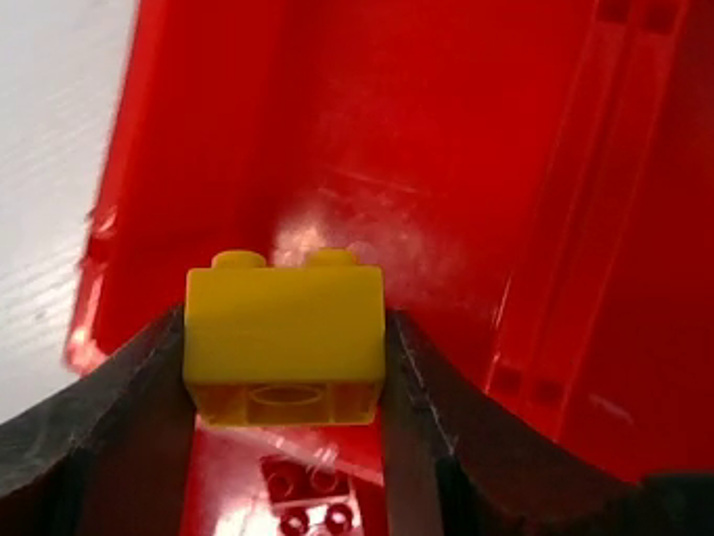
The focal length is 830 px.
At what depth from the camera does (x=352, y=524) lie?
280 mm

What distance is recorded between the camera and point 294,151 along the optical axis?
0.917 feet

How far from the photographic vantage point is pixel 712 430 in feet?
0.86

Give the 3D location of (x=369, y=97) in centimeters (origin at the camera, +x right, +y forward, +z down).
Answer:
(0.4, 27.2, -5.7)

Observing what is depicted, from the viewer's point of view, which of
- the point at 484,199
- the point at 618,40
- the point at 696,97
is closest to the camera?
the point at 618,40

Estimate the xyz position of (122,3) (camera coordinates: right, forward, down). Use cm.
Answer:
(-8.4, 28.7, -9.5)

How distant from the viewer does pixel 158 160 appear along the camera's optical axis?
22.2 cm

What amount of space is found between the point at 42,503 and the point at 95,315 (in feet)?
0.50

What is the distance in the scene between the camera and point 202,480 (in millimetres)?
308

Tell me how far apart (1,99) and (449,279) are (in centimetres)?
18.2

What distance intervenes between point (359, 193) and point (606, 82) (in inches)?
4.34

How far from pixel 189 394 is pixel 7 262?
213mm

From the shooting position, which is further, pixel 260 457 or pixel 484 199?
pixel 260 457

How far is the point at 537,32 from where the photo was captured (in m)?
0.26

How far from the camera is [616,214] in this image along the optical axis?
0.19m

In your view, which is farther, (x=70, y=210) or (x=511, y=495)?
(x=70, y=210)

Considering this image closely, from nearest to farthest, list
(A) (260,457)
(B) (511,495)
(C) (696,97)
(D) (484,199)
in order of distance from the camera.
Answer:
(B) (511,495) → (C) (696,97) → (D) (484,199) → (A) (260,457)

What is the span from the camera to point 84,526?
0.08 m

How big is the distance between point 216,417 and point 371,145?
0.509 feet

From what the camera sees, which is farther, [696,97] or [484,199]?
[484,199]

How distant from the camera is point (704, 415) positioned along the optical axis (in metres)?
0.26

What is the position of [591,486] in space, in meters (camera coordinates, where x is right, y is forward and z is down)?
(0.021, 0.075, 0.019)

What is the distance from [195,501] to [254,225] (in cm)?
10.8
